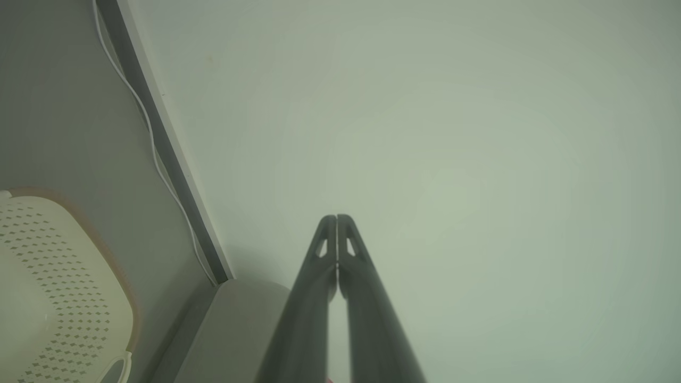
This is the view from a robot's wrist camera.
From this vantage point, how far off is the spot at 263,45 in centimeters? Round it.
54 cm
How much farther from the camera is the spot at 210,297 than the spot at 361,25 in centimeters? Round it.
21 cm
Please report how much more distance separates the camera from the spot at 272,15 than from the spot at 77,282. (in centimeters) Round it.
14 cm
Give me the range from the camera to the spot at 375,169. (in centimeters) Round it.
68 cm
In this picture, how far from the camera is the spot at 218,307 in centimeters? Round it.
68 cm
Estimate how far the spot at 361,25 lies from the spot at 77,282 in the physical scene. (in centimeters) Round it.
67 cm
